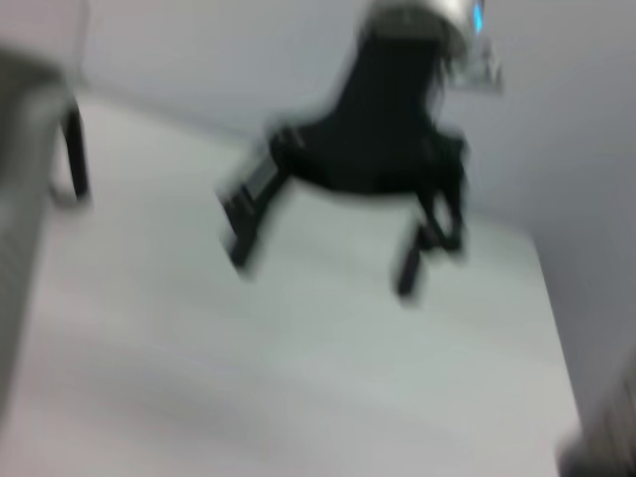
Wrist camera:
what is distance of pixel (24, 368) to the camera
42.3 cm

what is distance of pixel (462, 404) to the camera
51.3 cm

what is distance of pixel (282, 323) to the camera
54.6 cm

what is distance of pixel (208, 133) to the camera
90.3 cm

what is distance of pixel (374, 317) to the camera
59.3 cm

what is distance of pixel (398, 336) to the camera
57.5 cm

Need depth of pixel (514, 106) from the camera.
86.2 cm

Please give distance of pixel (462, 404) from pixel (398, 336).
8.2 cm

